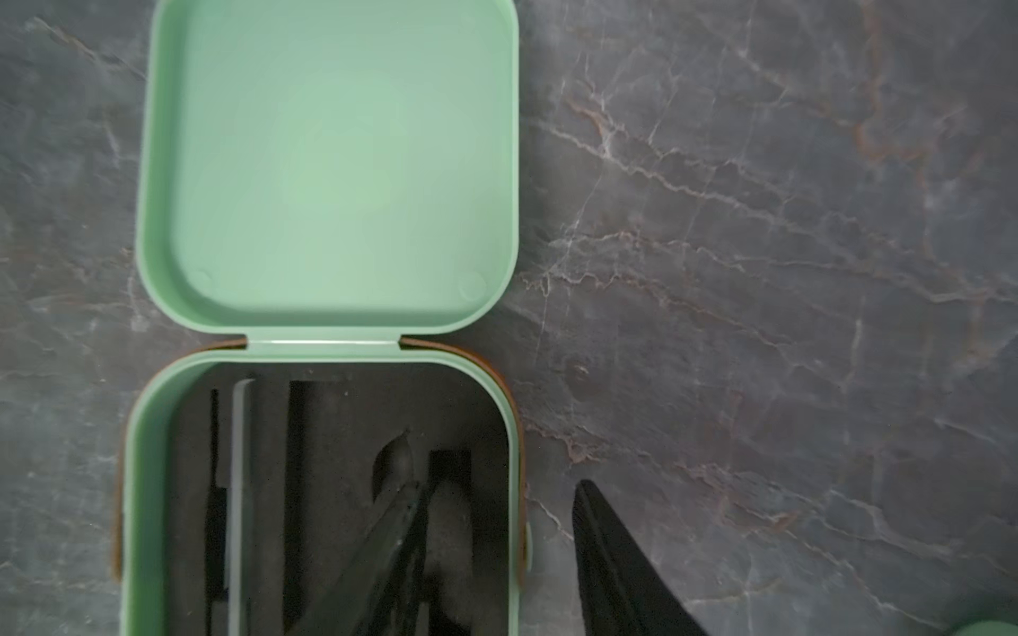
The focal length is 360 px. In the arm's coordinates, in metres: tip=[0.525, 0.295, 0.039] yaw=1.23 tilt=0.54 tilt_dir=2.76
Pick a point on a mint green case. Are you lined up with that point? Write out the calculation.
Mint green case: pixel (330, 215)
Where the gripper would land: (502, 501)
Error right in the picture ≈ -0.054 m
Error up in the picture ≈ 0.078 m
Picture right, in the arm's axes = (cos(yaw), sin(yaw)) = (cos(1.23), sin(1.23)) = (0.334, 0.942)
Picture up, in the arm's axes = (-sin(yaw), cos(yaw)) = (-0.942, 0.334)
Move = error right × picture right + error up × picture up = -0.054 × (0.334, 0.942) + 0.078 × (-0.942, 0.334) = (-0.092, -0.025) m
Target = tip + move = (0.525, 0.295) + (-0.092, -0.025) = (0.433, 0.270) m
Length of the move = √((-0.092)² + (-0.025)²) = 0.095 m
Lined up (within 0.02 m)? 0.095 ≥ 0.02, so no
